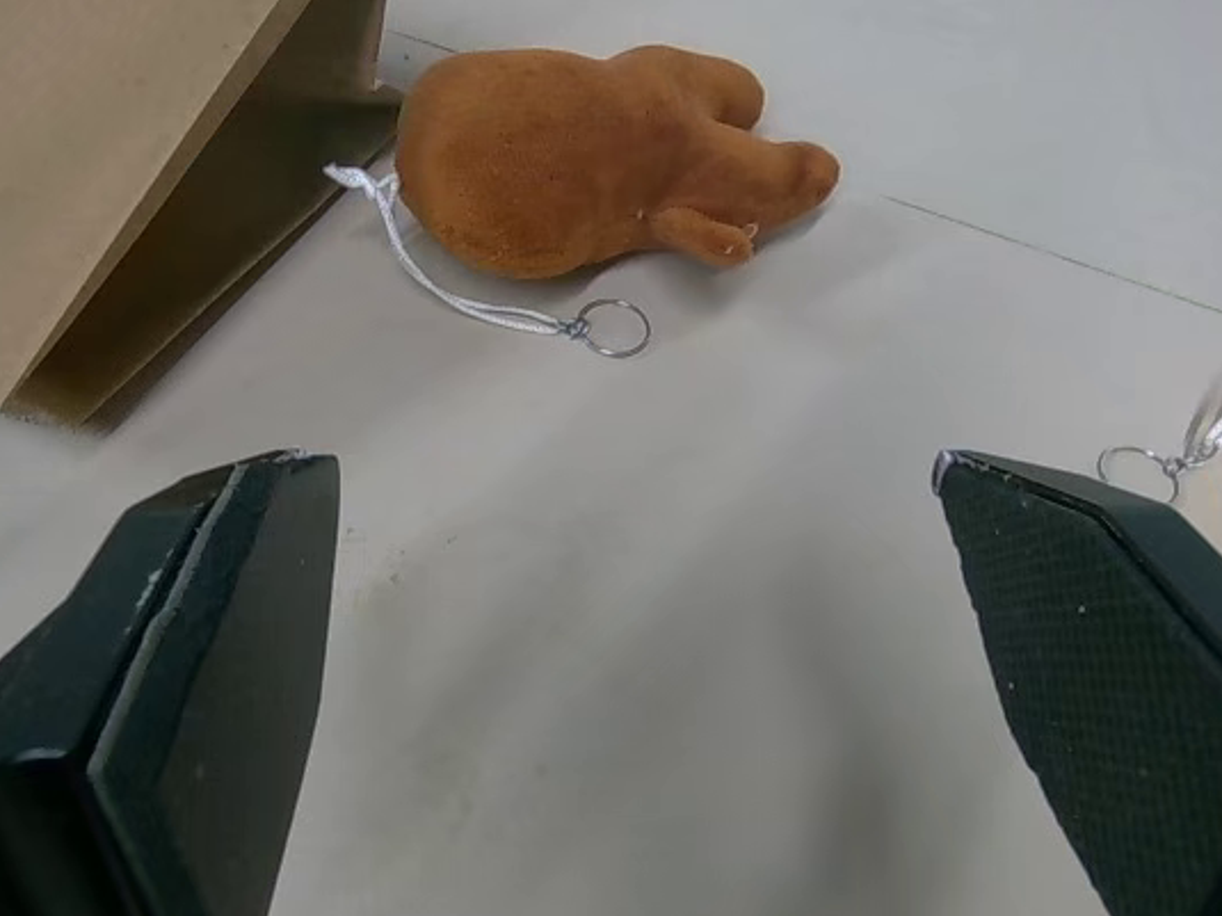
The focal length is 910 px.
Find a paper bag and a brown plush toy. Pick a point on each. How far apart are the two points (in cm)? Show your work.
Paper bag: pixel (101, 46), depth ≈ 19.0 cm
Brown plush toy: pixel (547, 161), depth ≈ 20.5 cm
Difference across the image ≈ 9.7 cm
Depth difference = 20.5 - 19.0 = 1.5 cm
Straight-line distance = √(difference across the image² + depth difference²) = √(9.7² + 1.5²) = 9.8 cm
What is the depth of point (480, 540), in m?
0.175
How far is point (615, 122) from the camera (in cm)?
21.0
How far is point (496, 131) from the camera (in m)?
0.203
